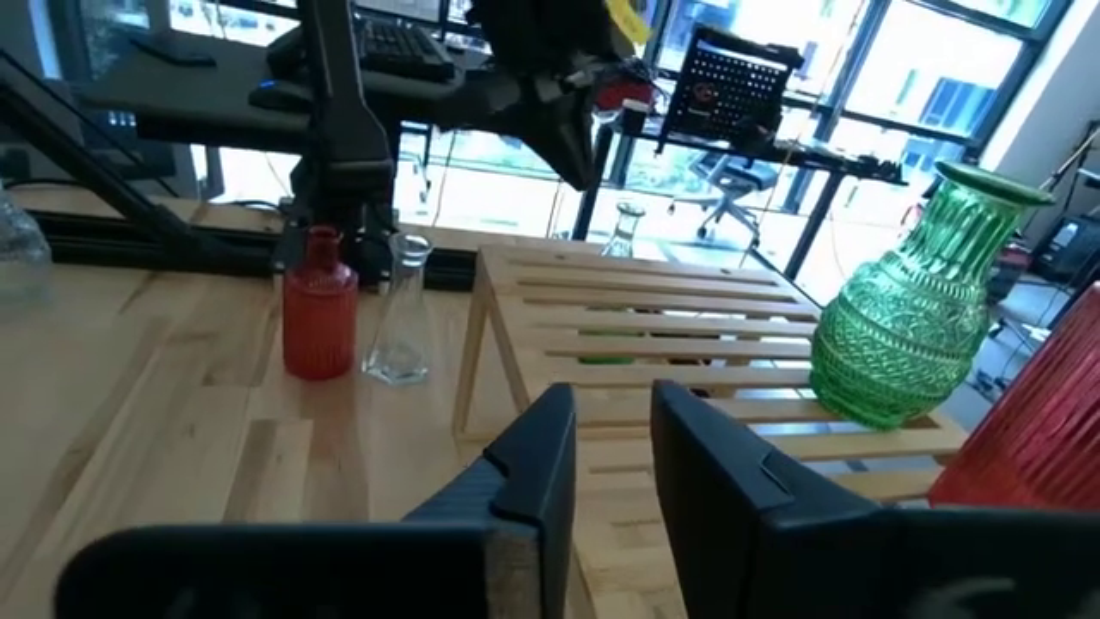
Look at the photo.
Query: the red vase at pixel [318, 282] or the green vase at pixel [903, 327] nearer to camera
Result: green vase
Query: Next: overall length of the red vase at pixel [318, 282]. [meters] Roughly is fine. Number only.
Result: 0.13
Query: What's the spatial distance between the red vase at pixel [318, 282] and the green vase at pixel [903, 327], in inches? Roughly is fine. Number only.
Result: 16
